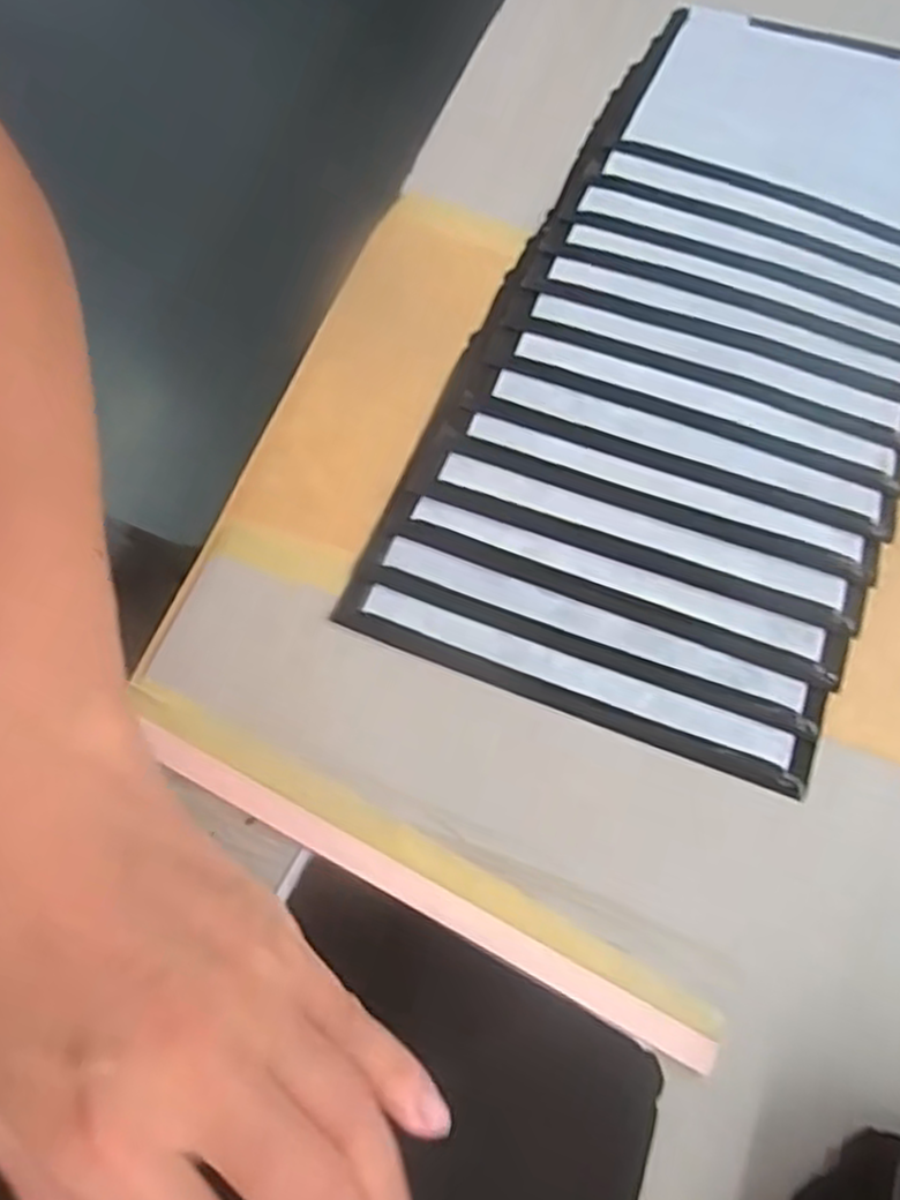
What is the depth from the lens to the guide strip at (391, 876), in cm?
27.4
